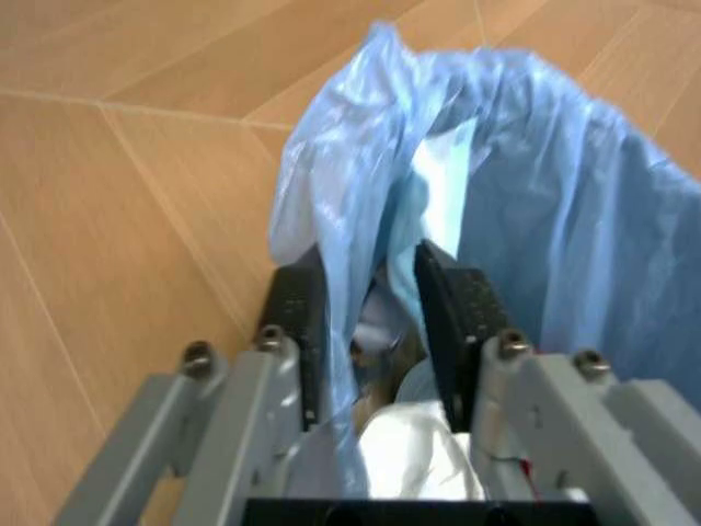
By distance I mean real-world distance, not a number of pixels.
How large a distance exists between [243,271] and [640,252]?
1.180 ft

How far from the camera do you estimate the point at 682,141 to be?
602mm

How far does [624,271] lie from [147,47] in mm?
627

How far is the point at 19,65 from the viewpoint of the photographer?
49.4cm

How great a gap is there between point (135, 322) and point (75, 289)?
0.075 m

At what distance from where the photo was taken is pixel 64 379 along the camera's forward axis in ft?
1.142

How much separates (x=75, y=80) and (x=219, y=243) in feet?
0.986

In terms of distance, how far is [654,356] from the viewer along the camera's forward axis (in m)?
0.199

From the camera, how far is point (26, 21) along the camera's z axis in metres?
0.528

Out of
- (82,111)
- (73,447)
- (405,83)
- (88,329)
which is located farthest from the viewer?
(82,111)

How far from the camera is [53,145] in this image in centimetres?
45.1

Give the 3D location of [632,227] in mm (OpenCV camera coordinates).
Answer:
(160, -16, 198)

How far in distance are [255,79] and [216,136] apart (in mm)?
103

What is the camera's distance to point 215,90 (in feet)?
1.702

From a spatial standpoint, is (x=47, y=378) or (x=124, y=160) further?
(x=124, y=160)

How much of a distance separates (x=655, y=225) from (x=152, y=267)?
0.444 metres

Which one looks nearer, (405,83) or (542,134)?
(405,83)

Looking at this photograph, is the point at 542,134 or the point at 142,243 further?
the point at 142,243

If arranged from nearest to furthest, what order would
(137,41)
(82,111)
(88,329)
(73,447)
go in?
(73,447)
(88,329)
(82,111)
(137,41)

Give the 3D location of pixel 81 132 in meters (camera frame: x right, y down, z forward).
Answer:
(-0.352, -0.132, 0.464)

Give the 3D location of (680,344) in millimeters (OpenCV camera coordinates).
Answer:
(181, 32, 191)

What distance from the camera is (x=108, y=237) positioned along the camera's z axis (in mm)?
411

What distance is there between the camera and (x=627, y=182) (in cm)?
19.4
